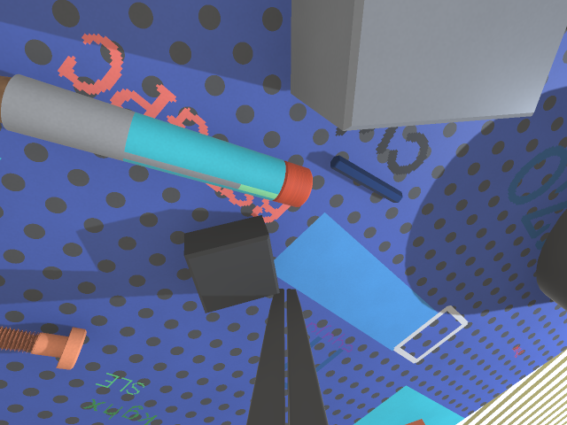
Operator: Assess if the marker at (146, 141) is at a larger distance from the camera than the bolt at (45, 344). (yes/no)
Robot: No
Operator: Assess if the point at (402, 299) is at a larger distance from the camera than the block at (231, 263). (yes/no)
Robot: Yes
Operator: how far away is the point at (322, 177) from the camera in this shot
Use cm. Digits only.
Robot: 12.8
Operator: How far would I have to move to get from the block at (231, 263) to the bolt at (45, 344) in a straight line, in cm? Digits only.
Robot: 7.8
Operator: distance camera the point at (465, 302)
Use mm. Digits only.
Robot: 194
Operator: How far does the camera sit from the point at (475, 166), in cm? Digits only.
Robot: 14.4
